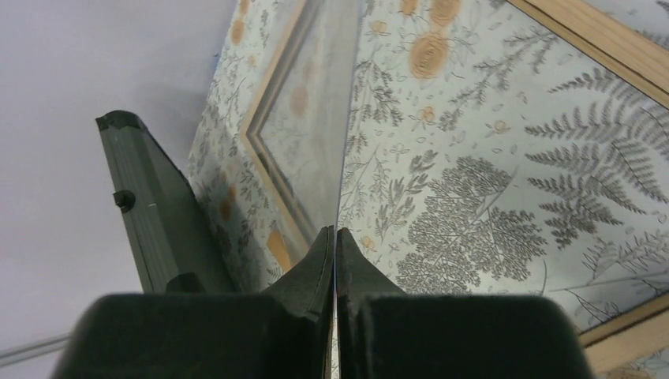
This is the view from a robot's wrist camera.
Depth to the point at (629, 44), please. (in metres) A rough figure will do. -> Somewhere near 0.20 meters.
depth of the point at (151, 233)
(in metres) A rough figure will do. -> 0.36 meters.
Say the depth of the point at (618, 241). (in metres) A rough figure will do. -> Somewhere near 0.21 meters.
